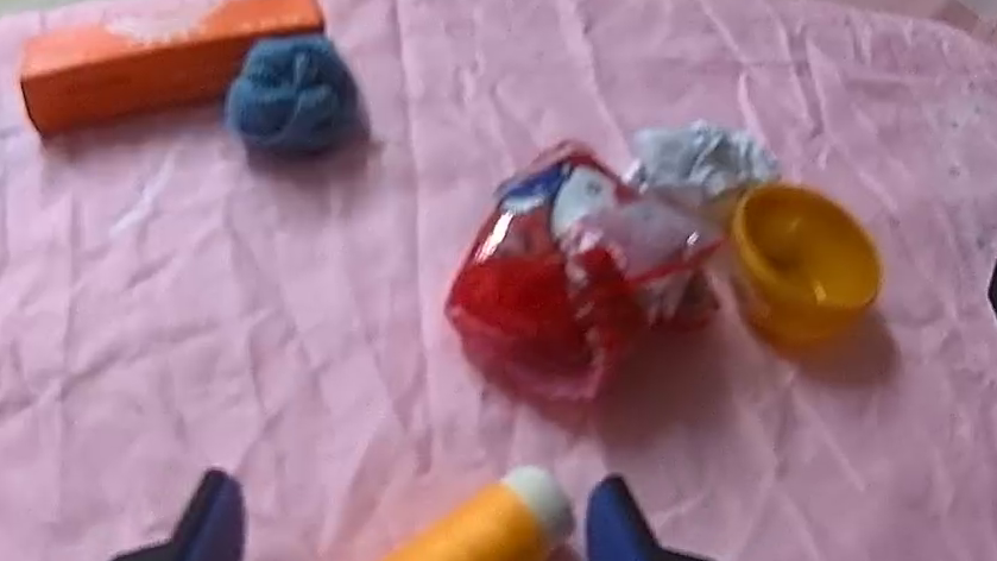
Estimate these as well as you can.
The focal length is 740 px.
- How about the blue ball, does it exceed 8 centimeters across?
a) Yes
b) No
- b)
- Checking: how far is the orange box from my camera right now?
a) 8 centimeters
b) 12 centimeters
c) 19 centimeters
- c)
- How far is the orange box located at [88, 75] located from the yellow bin located at [807, 269]?
a) 21 centimeters
b) 13 centimeters
c) 5 centimeters
d) 8 centimeters
- a)
